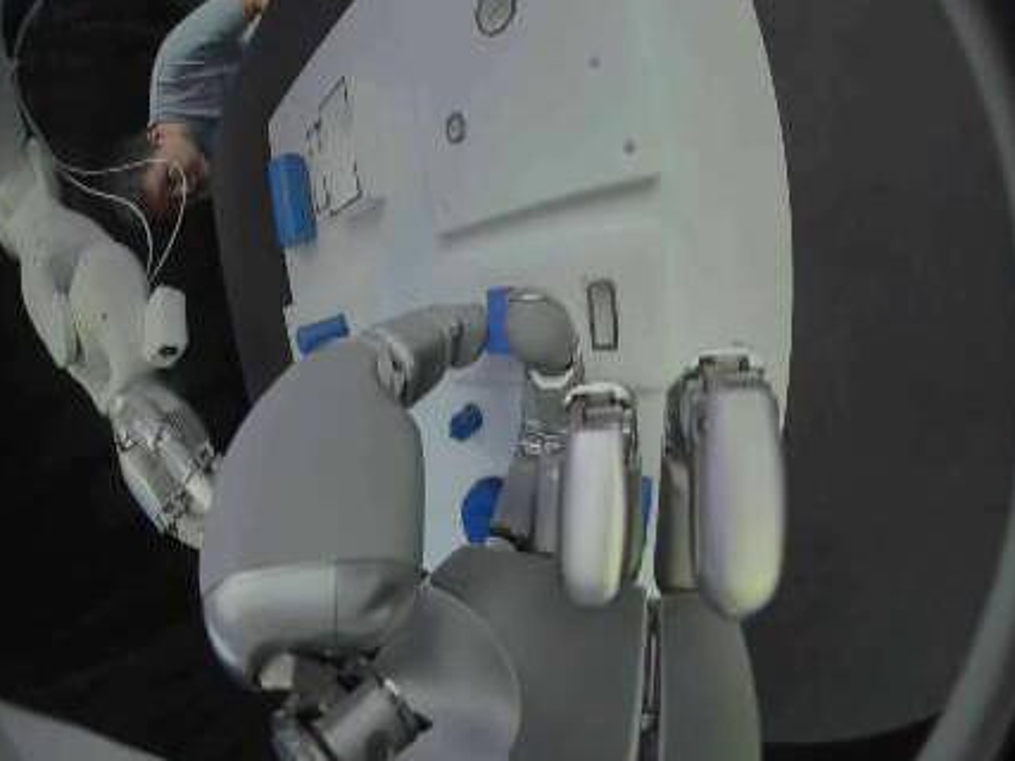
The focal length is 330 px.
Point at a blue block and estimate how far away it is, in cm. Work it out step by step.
Pixel: (291, 184)
Edges: (285, 156), (298, 243)
Size in the image = √((298 − 285)² + (243 − 156)²) = 88 px
Real size ≈ 6.1 cm
Distance = focal length × real size / size in the image = 330 × 6.1 / 88 = 22.9 cm
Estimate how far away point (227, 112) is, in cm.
36.8
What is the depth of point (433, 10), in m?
0.138
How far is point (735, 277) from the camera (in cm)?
9.6
